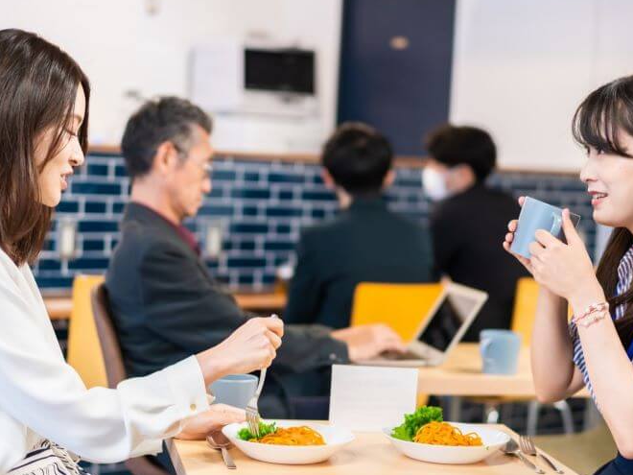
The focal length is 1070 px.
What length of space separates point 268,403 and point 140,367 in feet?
1.21

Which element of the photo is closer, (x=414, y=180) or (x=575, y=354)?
(x=575, y=354)

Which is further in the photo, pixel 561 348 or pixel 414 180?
pixel 414 180

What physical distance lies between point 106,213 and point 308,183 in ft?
2.88

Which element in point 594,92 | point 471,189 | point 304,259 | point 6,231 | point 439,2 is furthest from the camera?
point 439,2

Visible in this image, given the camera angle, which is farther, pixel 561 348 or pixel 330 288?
pixel 330 288

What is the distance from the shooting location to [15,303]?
1558 mm

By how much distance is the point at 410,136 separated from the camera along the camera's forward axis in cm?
640

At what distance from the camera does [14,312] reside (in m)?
1.55

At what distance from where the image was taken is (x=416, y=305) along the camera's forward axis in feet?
10.5

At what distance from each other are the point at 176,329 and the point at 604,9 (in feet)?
7.75

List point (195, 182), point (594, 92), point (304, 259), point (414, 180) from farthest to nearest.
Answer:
point (414, 180), point (304, 259), point (195, 182), point (594, 92)

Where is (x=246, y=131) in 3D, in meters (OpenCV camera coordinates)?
(-0.43, -0.64, 6.49)

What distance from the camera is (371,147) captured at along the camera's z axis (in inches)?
139

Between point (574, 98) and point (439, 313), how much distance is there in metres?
1.91

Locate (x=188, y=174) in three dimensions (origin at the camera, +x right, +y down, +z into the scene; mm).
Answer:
(-333, -165, 2807)

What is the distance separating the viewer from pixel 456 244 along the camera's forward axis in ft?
12.9

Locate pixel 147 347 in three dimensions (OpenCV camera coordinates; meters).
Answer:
(-0.41, 0.27, 2.61)

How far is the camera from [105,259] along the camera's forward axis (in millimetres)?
4026

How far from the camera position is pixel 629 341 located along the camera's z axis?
193 cm

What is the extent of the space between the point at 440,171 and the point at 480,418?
110 cm

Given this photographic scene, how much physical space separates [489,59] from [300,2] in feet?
6.92

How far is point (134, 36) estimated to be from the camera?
6.44m
